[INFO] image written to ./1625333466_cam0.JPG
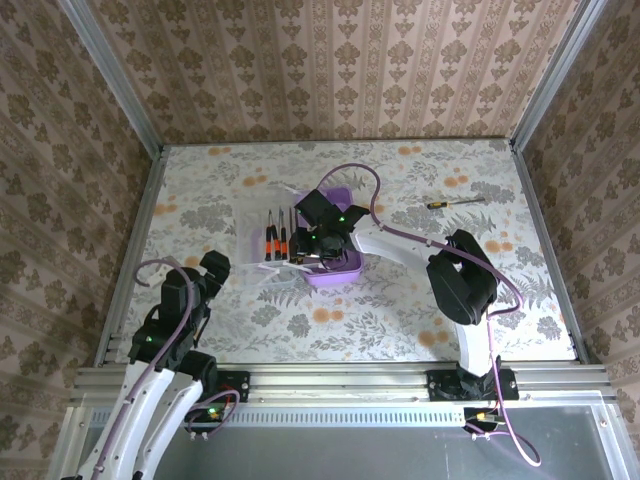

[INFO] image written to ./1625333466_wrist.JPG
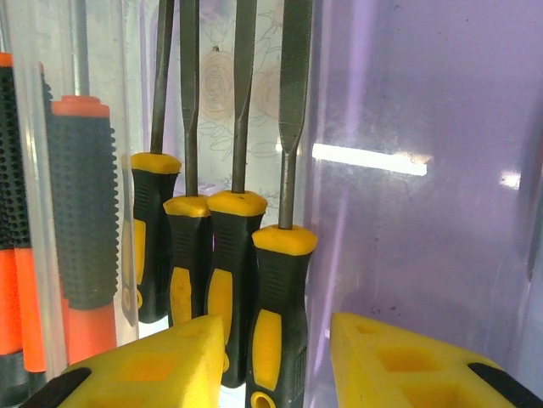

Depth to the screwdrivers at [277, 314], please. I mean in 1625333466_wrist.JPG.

3.6 inches

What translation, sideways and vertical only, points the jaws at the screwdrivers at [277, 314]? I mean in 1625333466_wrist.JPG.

0.0 inches left and 0.2 inches up

